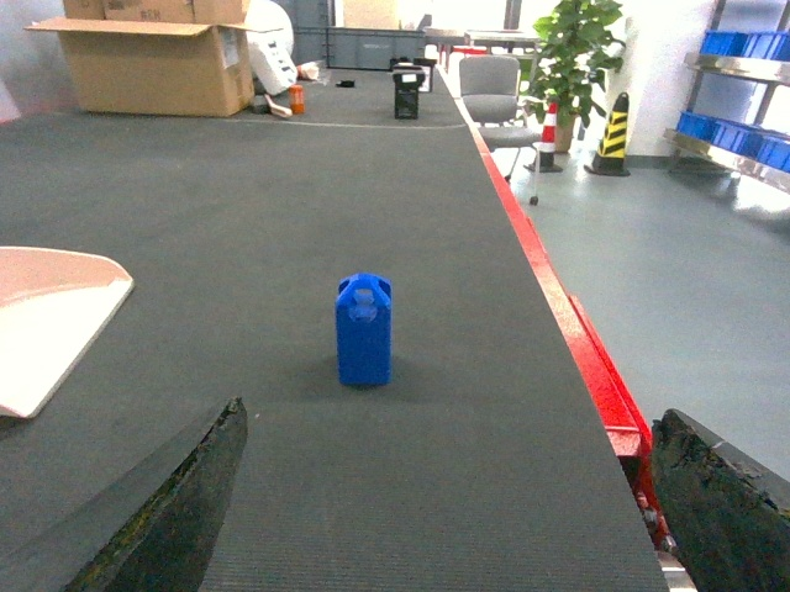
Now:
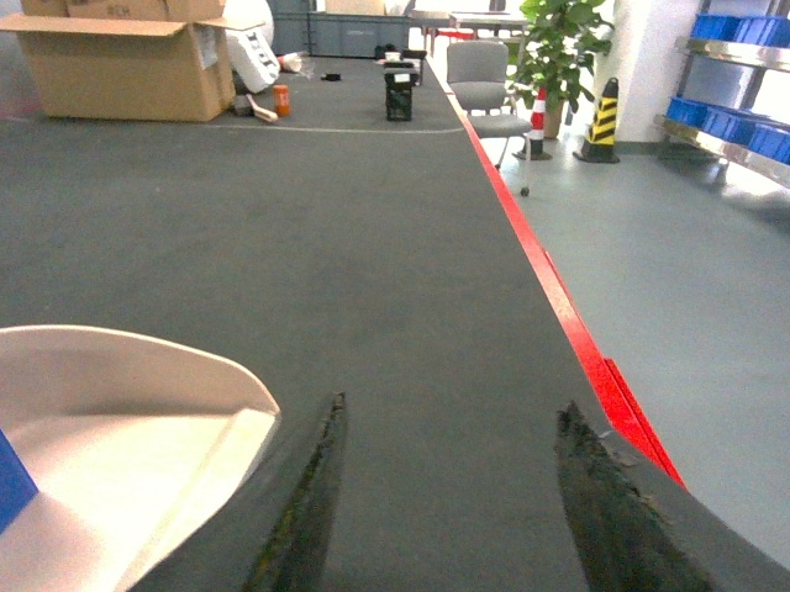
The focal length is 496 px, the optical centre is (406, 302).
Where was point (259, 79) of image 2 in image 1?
[277, 82]
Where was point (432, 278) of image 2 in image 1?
[420, 235]
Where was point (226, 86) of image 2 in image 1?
[246, 86]
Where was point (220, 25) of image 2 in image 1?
[241, 27]
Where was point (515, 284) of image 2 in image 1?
[496, 241]
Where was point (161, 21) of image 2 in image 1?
[187, 23]
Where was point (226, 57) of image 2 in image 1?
[247, 59]
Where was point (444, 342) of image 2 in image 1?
[425, 279]
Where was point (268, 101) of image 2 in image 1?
[284, 101]
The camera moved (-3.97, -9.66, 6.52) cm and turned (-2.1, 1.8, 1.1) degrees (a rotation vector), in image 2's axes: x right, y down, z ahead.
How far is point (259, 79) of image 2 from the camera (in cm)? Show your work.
In image 1: (277, 82)
Lens distortion: small
Without the rotation = (277, 82) rotated by (2.1, -1.8, -1.1) degrees = (253, 61)
Disparity in y = 61 - 79 = -18 px
Pixels from centre = 61 - 302 = -241 px
Depth = (focal length * move down - pixels from centre * move ahead) / disparity = (496 * (-9.66) - (-241) * 6.52) / (-18) = (-4791.36 - (-1571.32)) / (-18) = -3220.04 / (-18) = 178.9 cm
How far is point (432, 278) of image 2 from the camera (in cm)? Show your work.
In image 1: (420, 235)
Lens distortion: small
Without the rotation = (420, 235) rotated by (2.1, -1.8, -1.1) degrees = (403, 216)
Disparity in y = 216 - 278 = -62 px
Pixels from centre = 216 - 302 = -86 px
Depth = (focal length * move down - pixels from centre * move ahead) / disparity = (496 * (-9.66) - (-86) * 6.52) / (-62) = (-4791.36 - (-560.72)) / (-62) = -4230.64 / (-62) = 68.2 cm
